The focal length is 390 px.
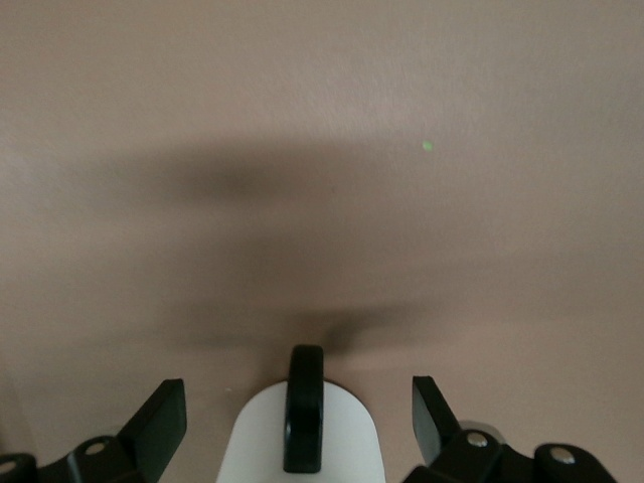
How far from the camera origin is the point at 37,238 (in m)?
0.216

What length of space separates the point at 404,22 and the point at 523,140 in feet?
0.282

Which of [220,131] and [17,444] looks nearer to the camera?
[220,131]

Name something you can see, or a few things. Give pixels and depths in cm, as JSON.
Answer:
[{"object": "computer mouse", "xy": [341, 444], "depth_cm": 18.7}, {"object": "black handle", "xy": [304, 423], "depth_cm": 16.6}]

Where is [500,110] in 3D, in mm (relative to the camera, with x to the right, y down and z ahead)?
(90, -68, 199)

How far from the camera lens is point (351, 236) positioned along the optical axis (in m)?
0.215

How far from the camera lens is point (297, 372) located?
18.3 centimetres

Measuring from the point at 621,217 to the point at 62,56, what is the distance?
12.02 inches

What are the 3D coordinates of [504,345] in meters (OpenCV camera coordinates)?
(0.107, 0.061, 0.230)

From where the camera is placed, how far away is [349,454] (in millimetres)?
184

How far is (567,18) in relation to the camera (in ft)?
0.618

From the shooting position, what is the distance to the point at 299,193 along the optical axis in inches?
8.25

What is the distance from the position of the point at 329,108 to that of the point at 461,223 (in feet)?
0.308

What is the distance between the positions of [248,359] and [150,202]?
0.106 meters

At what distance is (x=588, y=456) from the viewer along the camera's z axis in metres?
0.095

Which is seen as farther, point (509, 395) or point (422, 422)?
point (509, 395)

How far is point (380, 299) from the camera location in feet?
0.733

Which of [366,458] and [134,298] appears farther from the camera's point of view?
[134,298]
